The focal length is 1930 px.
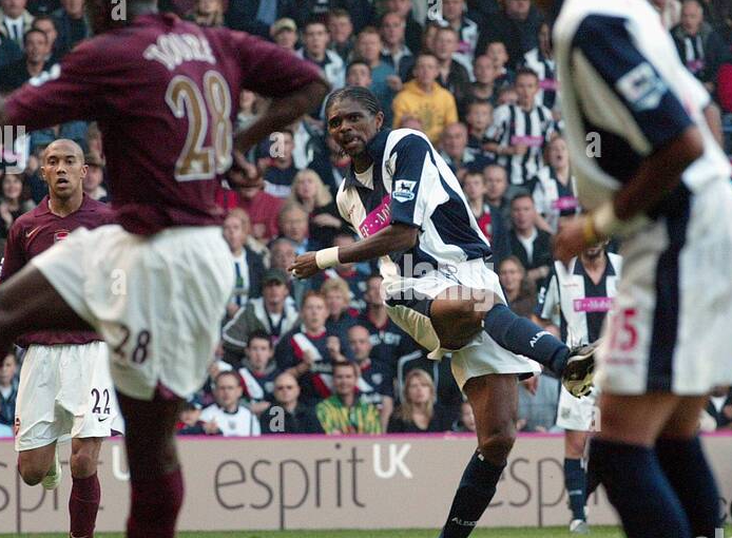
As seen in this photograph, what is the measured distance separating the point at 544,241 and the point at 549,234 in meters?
0.08

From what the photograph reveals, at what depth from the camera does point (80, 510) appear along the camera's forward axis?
11.8 meters

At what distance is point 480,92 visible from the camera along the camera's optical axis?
20.5 m

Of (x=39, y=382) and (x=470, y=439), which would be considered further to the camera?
(x=470, y=439)

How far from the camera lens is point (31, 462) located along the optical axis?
41.3 feet

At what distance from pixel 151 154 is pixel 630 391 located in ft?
7.20

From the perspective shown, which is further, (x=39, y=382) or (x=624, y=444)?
(x=39, y=382)

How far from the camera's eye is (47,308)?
6826mm

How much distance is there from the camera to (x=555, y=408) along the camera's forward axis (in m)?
19.5

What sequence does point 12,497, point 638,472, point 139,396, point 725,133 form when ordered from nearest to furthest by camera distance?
point 638,472 → point 139,396 → point 12,497 → point 725,133

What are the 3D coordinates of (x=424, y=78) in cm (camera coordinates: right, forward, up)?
(61, 2004, 197)

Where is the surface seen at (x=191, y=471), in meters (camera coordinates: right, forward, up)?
(-1.59, 17.64, -1.84)

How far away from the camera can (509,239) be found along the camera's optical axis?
19.5 metres

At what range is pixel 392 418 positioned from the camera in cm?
1843

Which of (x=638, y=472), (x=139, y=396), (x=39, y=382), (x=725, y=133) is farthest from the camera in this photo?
(x=725, y=133)

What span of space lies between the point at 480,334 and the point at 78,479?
2.91 meters

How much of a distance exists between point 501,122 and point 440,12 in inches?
68.0

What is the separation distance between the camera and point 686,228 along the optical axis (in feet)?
18.1

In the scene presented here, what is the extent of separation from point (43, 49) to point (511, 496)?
6.30 metres

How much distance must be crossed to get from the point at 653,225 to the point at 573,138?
387mm

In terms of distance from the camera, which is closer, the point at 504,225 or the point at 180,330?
the point at 180,330

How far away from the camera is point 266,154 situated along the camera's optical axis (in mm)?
20447

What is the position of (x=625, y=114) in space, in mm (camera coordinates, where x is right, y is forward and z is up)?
(729, 5408, 433)
